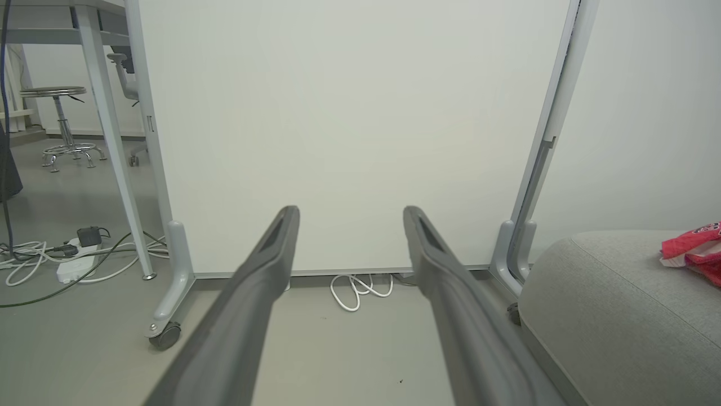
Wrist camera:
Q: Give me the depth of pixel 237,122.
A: ~0.650m
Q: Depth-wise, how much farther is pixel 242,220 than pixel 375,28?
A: ~0.135m
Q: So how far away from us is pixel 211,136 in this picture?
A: ~0.653m
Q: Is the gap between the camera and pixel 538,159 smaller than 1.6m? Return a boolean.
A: True
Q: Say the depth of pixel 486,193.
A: ~0.810m
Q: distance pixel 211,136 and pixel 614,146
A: ~1.124m
